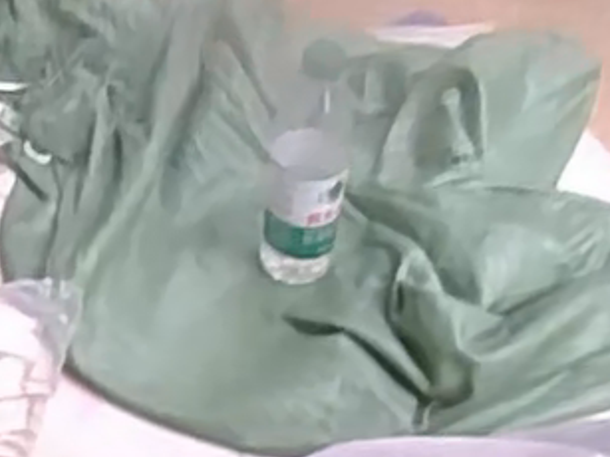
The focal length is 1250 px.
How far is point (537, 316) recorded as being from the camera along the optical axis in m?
1.020

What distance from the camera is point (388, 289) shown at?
102.5cm

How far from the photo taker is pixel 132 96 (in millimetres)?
1204

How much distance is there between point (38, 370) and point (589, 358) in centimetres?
45.7

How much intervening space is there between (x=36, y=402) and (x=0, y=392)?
32 mm

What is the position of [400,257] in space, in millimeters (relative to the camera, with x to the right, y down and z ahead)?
(77, 24, 1041)

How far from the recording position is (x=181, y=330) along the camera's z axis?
102.5 centimetres

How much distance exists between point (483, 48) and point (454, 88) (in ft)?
0.272

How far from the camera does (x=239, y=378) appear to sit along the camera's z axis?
0.987m

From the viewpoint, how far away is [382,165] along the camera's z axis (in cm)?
117.8

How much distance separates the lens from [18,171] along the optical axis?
1139 mm

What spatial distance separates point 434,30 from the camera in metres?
1.373

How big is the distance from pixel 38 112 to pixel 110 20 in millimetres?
126

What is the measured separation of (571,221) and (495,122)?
0.399 ft

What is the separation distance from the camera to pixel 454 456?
0.667 m

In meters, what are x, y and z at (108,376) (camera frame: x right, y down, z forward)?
(-0.154, 0.116, 0.967)

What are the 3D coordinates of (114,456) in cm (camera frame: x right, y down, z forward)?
(-14.2, 17.0, 91.8)

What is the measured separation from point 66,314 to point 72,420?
85 millimetres
